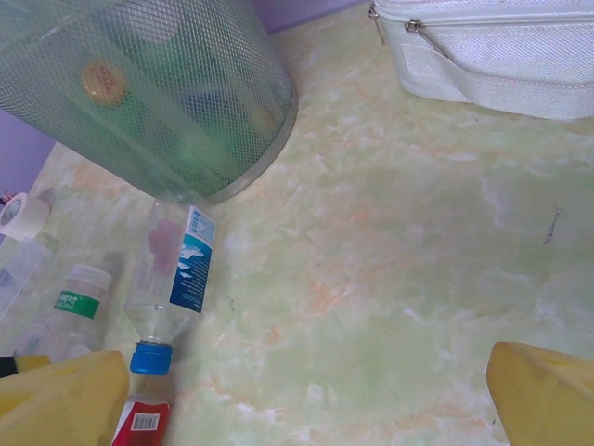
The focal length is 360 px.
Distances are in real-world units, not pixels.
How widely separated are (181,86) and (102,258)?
0.267 metres

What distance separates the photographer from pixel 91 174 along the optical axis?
1.796 ft

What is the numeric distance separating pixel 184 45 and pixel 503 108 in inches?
9.15

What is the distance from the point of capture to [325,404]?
0.248m

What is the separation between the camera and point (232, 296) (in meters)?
0.324

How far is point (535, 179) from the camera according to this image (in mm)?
250

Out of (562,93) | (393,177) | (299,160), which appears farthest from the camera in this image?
(299,160)

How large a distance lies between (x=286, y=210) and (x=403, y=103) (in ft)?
0.481

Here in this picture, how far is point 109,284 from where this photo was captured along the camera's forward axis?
16.14 inches

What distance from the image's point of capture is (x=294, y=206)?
0.338 metres

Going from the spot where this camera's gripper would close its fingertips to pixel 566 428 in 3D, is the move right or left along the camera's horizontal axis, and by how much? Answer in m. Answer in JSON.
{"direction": "right", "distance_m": 0.048}

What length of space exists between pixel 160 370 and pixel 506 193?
0.296 metres

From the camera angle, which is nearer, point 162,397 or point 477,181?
point 477,181

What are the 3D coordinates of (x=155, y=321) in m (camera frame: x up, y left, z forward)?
(-0.079, 0.118, 0.294)

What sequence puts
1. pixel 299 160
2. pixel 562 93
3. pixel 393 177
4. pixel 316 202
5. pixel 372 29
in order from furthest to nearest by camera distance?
1. pixel 372 29
2. pixel 299 160
3. pixel 316 202
4. pixel 393 177
5. pixel 562 93

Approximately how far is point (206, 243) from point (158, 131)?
108 mm

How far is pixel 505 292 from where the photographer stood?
229 mm

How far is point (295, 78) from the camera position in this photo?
0.422 meters

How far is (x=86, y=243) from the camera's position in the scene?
0.468 metres

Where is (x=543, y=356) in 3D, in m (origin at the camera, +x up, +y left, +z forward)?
(-0.030, -0.055, 0.081)

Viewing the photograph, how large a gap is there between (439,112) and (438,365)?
0.675 ft

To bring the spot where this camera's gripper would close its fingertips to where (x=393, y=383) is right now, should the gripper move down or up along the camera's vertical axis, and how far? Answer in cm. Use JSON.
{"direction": "down", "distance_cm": 6.8}

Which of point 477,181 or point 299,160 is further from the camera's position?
point 299,160

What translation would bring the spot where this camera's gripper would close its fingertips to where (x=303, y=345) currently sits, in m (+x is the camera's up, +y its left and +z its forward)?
(-0.056, -0.001, 0.181)

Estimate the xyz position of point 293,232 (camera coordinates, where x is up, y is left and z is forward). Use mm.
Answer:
(-8, 5, 325)

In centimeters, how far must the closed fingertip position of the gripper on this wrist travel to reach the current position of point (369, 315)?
17.8

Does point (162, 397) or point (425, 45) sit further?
point (162, 397)
